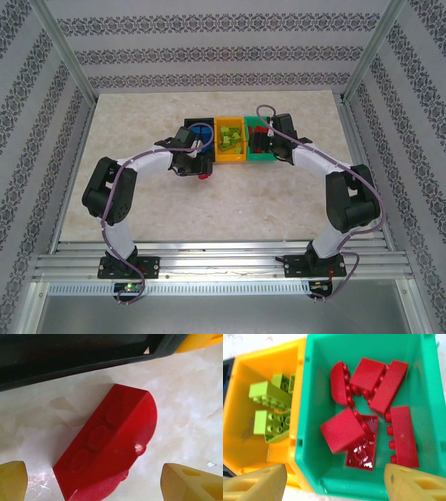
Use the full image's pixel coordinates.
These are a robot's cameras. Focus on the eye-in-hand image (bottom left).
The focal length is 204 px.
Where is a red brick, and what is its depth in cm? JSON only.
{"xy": [106, 443], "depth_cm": 9.5}
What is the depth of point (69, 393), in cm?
11.5
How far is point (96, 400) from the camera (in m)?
0.122
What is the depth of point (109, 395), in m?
0.121
